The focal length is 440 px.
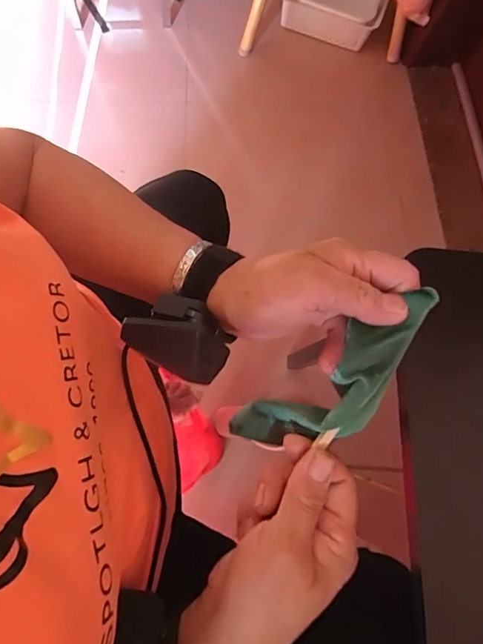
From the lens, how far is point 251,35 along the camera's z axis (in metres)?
1.160

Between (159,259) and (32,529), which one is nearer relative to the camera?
(32,529)

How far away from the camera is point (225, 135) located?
3.916ft

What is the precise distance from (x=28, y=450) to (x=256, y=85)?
1255 millimetres

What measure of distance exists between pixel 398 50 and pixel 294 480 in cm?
139.8

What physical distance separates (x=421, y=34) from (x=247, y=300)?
1321 mm

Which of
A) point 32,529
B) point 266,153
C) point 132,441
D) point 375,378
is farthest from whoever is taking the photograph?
point 266,153

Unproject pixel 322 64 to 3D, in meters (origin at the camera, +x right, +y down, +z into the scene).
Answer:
(0.257, -0.810, 1.238)

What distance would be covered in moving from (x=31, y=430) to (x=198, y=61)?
4.382 ft

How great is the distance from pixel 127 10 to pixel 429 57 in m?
0.995

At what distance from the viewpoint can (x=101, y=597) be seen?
226 millimetres

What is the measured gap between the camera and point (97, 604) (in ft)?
0.729

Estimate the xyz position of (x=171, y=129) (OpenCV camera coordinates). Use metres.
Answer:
(-0.210, -0.583, 1.198)

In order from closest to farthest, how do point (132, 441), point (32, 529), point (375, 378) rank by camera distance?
point (32, 529), point (375, 378), point (132, 441)

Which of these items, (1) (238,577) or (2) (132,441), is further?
(2) (132,441)

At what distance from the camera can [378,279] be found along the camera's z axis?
261 millimetres

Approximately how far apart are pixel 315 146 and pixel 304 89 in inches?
7.62

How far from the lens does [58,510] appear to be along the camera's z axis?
8.40 inches

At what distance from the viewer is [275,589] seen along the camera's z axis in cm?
27.4

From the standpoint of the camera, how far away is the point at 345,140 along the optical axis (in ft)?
3.828

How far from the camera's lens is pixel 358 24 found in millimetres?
1165

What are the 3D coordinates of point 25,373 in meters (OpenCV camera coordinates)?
(-0.104, 0.022, 0.212)

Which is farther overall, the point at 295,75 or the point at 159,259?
the point at 295,75
